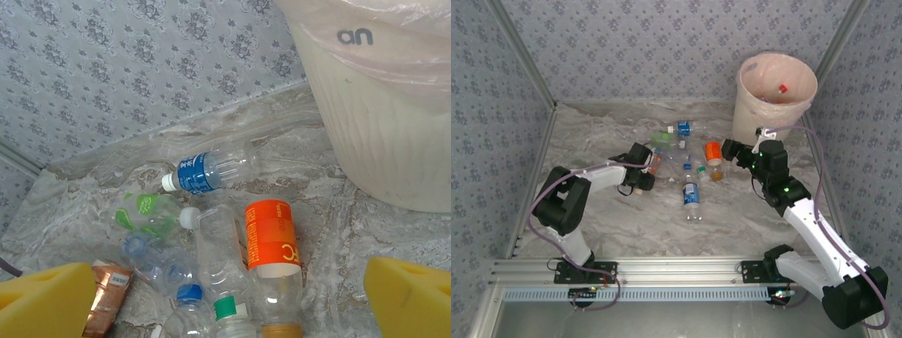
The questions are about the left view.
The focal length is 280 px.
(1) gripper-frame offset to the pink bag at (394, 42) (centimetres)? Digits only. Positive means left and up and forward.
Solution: (-9.1, 7.1, 9.4)
